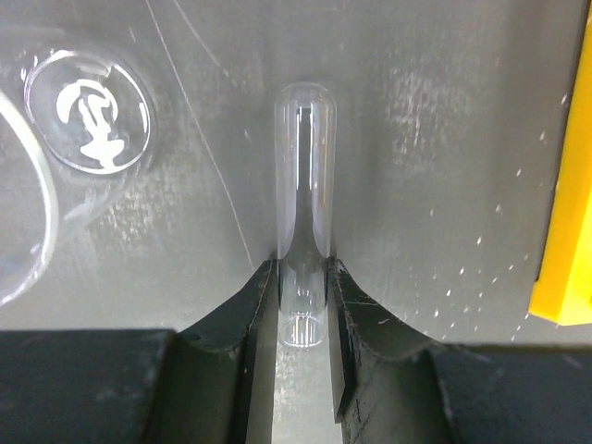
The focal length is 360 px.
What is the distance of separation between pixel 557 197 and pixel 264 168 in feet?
0.37

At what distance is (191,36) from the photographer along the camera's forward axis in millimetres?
114

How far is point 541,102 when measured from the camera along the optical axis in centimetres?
12.3

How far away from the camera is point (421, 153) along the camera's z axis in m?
0.13

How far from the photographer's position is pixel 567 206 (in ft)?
0.44

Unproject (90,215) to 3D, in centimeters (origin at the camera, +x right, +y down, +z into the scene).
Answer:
(-8.2, -0.3, 13.9)

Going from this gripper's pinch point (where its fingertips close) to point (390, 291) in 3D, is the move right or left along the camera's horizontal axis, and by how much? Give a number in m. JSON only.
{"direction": "right", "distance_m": 0.038}

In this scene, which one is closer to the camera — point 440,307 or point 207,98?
point 207,98

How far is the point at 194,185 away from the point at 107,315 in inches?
3.02

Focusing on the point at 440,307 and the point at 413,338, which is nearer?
the point at 413,338

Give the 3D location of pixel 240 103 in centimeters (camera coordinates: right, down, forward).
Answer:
(-2.1, -4.1, 12.2)

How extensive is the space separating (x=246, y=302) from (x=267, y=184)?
2.07 inches

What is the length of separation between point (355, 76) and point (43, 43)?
100mm

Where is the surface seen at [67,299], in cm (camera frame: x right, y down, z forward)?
(-10.2, 3.3, 15.6)

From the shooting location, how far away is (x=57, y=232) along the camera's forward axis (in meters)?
0.14

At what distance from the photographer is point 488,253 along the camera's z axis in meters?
0.15

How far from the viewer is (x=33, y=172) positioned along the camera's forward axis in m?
0.13

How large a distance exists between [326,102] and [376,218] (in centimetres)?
4.8

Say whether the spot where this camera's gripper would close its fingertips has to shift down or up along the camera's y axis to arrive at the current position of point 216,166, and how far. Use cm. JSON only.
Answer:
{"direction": "up", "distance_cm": 4.0}

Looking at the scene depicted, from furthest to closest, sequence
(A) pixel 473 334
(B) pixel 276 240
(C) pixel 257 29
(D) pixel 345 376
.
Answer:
(A) pixel 473 334 > (B) pixel 276 240 > (C) pixel 257 29 > (D) pixel 345 376

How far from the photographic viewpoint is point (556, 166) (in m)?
0.13

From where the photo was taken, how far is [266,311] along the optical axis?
0.323ft

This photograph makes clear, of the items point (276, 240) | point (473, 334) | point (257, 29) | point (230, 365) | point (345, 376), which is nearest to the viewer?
point (230, 365)

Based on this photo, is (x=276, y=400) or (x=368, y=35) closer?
(x=368, y=35)

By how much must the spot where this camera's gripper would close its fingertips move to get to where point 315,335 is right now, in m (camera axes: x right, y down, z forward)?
(0.006, 0.033, 0.016)

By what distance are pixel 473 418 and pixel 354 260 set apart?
0.12 meters

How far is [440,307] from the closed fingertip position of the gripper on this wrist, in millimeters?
65
